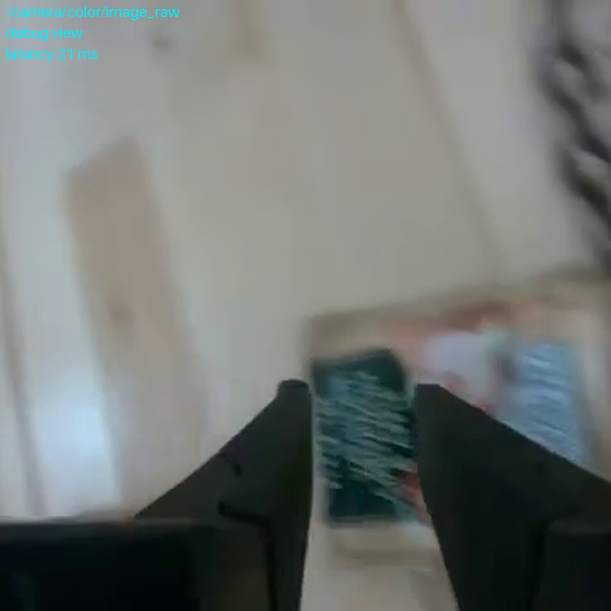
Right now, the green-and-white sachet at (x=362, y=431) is 3.8 centimetres from the gripper tips.
